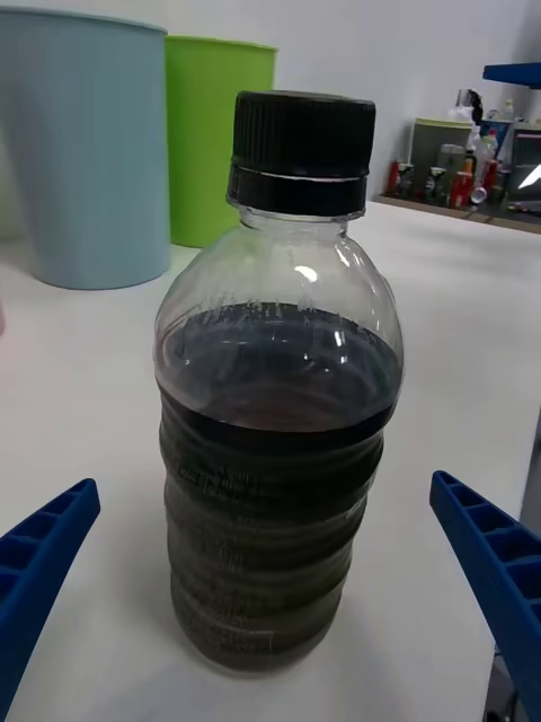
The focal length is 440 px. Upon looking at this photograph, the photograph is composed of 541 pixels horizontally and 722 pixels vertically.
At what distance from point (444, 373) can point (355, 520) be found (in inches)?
9.52

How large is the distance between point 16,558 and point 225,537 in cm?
5.3

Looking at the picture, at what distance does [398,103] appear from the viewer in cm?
134.2

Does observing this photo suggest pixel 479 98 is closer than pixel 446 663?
No

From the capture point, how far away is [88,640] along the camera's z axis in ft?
0.55

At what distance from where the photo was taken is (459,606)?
7.39 inches

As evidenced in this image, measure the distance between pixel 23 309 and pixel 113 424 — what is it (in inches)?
7.80

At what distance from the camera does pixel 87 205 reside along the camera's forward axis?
1.310ft

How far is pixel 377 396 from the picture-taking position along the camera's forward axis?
104 mm

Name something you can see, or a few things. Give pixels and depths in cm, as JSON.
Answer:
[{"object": "bottle", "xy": [280, 396], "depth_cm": 9.7}]

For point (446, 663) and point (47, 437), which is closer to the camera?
point (446, 663)

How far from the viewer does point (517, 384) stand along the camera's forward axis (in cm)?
33.9

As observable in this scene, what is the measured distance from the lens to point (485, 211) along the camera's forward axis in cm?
147.6

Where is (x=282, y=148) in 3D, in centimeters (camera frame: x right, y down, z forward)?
(0.3, -4.1, 8.5)

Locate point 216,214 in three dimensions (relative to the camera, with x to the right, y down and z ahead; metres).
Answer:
(-0.064, -0.183, 0.545)

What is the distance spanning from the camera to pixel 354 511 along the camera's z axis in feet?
0.42

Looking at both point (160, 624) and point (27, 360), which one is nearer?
point (160, 624)
